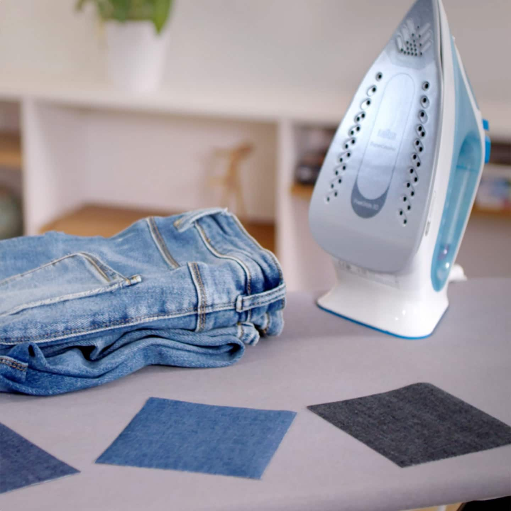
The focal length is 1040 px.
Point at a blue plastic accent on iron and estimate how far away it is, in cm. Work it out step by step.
Position in the image: (457, 182)
Endpoints: (441, 289), (451, 39)
Span in pixels = √((451 - 441)² + (289 - 39)²) = 250 px
Physical span ≈ 22.5 cm
Distance = focal length · physical span / span in pixels = 1040 · 22.5 / 250 = 93.6 cm
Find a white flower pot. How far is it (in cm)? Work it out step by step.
Position in the image: (135, 54)
Endpoints: (128, 21), (142, 91)
Span in pixels = √((142 - 128)² + (91 - 21)²) = 71 px
Physical span ≈ 11.4 cm
Distance = focal length · physical span / span in pixels = 1040 · 11.4 / 71 = 167.0 cm
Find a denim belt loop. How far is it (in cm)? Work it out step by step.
Position in the image: (260, 298)
Endpoints: (236, 306), (285, 290)
Span in pixels = √((285 - 236)² + (306 - 290)²) = 52 px
Physical span ≈ 4.3 cm
Distance = focal length · physical span / span in pixels = 1040 · 4.3 / 52 = 86.0 cm
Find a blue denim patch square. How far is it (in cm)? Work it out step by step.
Position in the image: (200, 439)
Endpoints: (114, 440), (284, 434)
Span in pixels = √((284 - 114)² + (440 - 434)²) = 170 px
Physical span ≈ 12.8 cm
Distance = focal length · physical span / span in pixels = 1040 · 12.8 / 170 = 78.3 cm
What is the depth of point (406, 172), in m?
0.891
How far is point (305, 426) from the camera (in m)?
0.797
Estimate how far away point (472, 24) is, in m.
1.591
